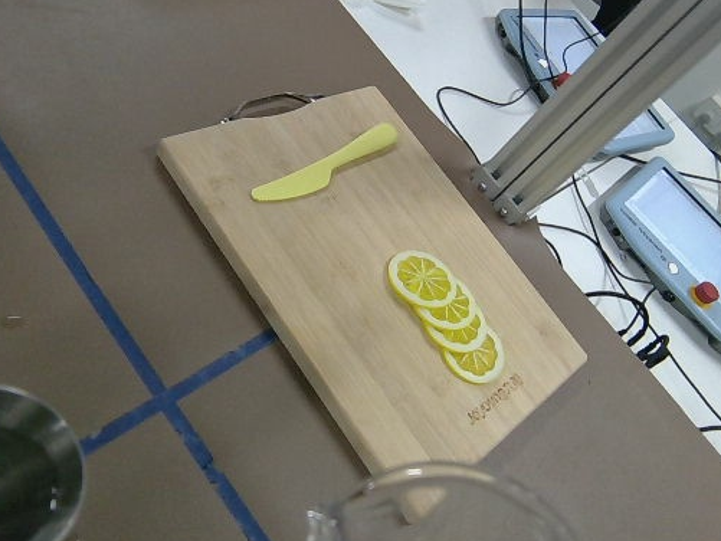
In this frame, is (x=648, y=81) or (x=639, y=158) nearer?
(x=648, y=81)

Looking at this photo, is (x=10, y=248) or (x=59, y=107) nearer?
(x=10, y=248)

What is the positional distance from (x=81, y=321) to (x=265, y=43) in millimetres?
339

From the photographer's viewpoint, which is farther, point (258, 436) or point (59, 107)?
point (59, 107)

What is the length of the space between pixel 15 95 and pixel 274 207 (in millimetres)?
205

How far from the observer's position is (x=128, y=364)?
1.401 ft

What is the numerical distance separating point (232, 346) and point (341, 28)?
39.8cm

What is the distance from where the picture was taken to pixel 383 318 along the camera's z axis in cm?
51.0

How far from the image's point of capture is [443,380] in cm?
50.6

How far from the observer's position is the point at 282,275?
0.490m

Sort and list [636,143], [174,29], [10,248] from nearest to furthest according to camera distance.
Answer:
1. [10,248]
2. [174,29]
3. [636,143]

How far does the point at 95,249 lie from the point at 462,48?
0.700m

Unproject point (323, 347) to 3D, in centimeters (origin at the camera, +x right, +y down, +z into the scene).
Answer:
(-2.6, 5.5, 47.5)

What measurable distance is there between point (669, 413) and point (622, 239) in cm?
32.4

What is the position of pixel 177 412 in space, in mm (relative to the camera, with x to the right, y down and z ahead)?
(-115, 89, 426)

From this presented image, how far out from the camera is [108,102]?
52.3 cm

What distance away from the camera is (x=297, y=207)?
1.732 feet

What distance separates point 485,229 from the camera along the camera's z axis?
0.611m

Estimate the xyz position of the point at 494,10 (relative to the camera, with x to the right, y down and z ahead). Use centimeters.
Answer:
(22.2, -43.0, 108.2)

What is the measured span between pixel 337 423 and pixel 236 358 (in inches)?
3.26

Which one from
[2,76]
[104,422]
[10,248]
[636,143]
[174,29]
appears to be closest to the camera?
[104,422]

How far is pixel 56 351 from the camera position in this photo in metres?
0.413

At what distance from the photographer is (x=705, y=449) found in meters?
0.618
